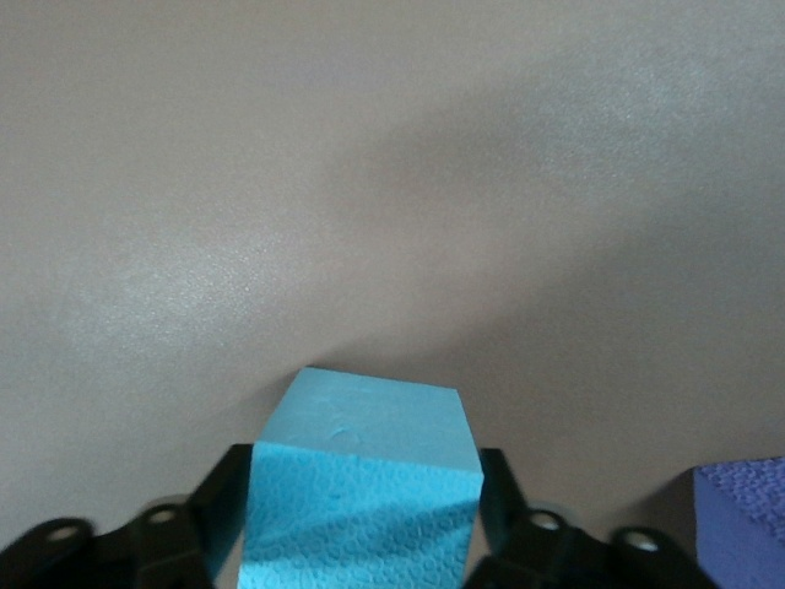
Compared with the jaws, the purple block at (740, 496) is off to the right.
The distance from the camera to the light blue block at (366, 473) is 12 cm.
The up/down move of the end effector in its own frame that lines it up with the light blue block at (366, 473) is 2 cm up.
